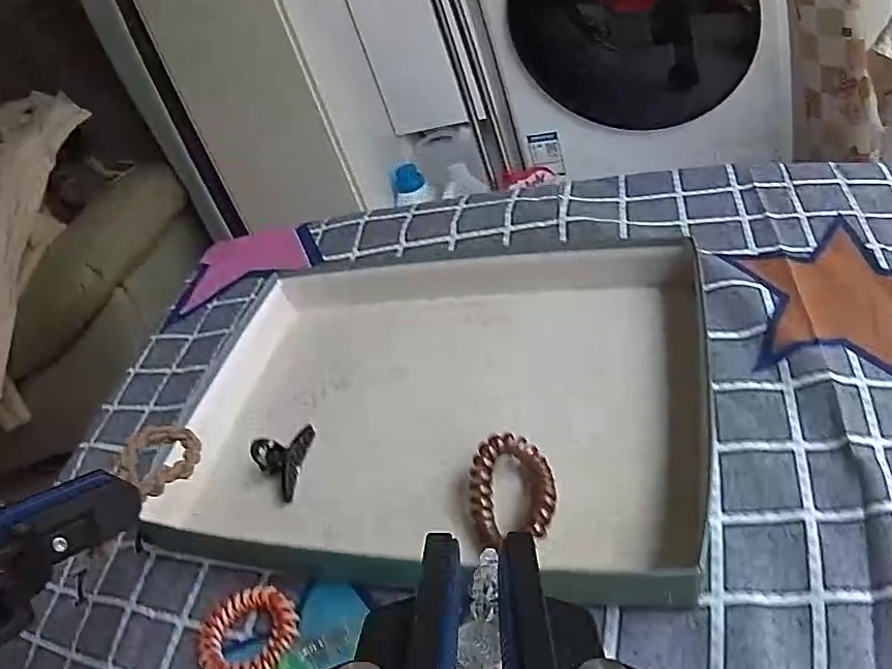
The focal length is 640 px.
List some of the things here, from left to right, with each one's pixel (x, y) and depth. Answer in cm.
- black hair claw clip: [284, 463], 33.0 cm
- white shallow box: [341, 423], 36.1 cm
- brown spiral hair tie: [537, 473], 28.6 cm

